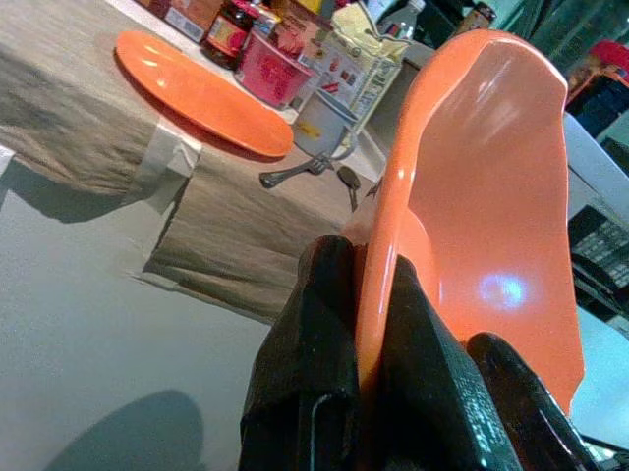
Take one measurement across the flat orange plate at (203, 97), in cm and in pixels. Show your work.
True size ≈ 21.3 cm
Edge pixels: (117, 43), (287, 150)
Size in the image = √((287 − 117)² + (150 − 43)²) = 201 px
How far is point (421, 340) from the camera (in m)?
0.062
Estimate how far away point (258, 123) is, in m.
0.513
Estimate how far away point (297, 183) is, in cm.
46.6
